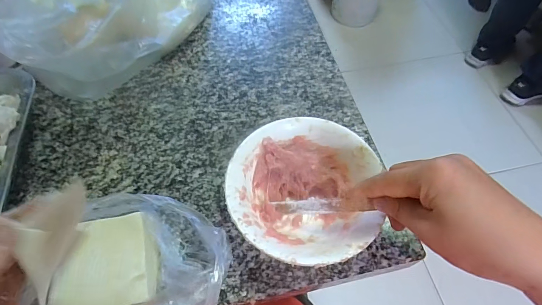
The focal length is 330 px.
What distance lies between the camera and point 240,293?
30.4cm

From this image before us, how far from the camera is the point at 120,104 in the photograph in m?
0.422

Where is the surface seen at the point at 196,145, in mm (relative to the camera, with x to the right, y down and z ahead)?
(-88, -9, 388)

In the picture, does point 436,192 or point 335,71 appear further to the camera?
point 335,71

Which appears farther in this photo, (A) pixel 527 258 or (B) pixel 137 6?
(B) pixel 137 6

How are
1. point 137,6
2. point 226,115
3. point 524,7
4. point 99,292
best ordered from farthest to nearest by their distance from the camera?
point 524,7 → point 226,115 → point 137,6 → point 99,292

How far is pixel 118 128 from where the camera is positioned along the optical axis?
0.402 metres

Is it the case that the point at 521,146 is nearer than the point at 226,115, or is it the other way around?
the point at 226,115

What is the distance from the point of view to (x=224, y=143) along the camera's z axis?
38.9 cm

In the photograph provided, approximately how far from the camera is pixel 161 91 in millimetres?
432

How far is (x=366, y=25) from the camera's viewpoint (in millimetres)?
1534

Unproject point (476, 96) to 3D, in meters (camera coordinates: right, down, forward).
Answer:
(0.870, -0.235, 1.381)

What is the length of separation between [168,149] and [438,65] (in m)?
1.435

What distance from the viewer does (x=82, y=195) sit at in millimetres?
273

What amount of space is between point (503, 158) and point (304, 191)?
130.3 centimetres

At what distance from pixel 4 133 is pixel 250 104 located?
0.267m

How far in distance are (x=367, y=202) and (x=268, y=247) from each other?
3.65 inches

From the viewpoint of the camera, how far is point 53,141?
0.395m

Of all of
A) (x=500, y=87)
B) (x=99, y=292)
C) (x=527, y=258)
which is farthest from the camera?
(x=500, y=87)

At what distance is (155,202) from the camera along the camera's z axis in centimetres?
32.9

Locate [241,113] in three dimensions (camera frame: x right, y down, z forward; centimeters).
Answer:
(-3.7, -4.9, 41.2)

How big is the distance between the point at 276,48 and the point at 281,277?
1.033 feet

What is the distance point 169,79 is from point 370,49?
1309 millimetres
